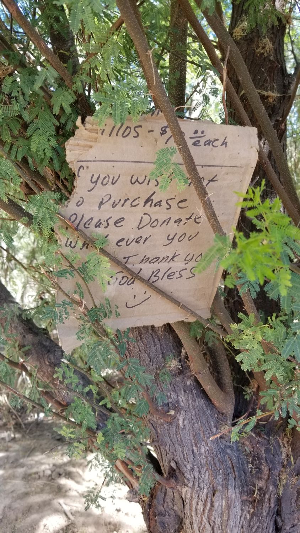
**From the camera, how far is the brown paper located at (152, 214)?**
About 76.6 cm from the camera.

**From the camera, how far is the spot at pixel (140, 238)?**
About 78.0 cm from the camera.

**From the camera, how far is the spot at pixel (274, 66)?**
About 101.0 cm from the camera.

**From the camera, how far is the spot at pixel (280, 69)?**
About 101.7 cm from the camera.

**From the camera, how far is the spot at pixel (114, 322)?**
About 81.8 cm from the camera.

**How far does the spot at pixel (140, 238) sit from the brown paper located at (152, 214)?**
Close to 4.5 cm.

